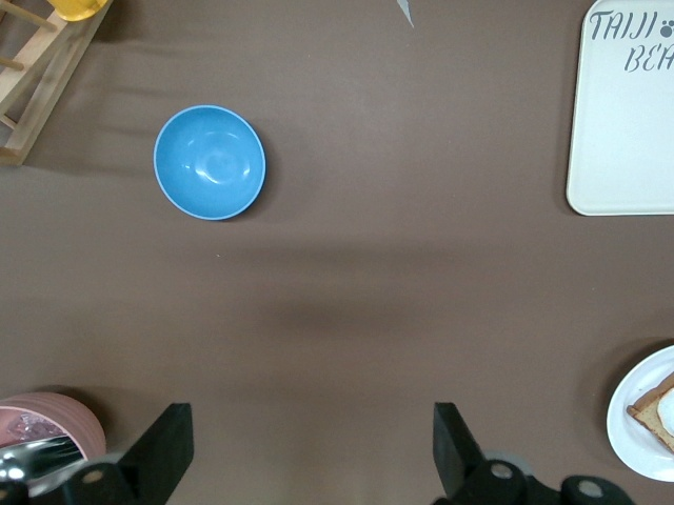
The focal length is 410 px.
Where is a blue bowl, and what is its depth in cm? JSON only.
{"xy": [209, 153], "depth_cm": 52.7}
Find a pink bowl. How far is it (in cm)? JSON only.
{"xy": [59, 409], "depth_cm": 55.5}
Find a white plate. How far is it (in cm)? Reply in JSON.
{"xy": [637, 447], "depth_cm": 59.7}
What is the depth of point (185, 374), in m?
0.60
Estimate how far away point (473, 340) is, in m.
0.58
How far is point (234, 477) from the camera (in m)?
0.64
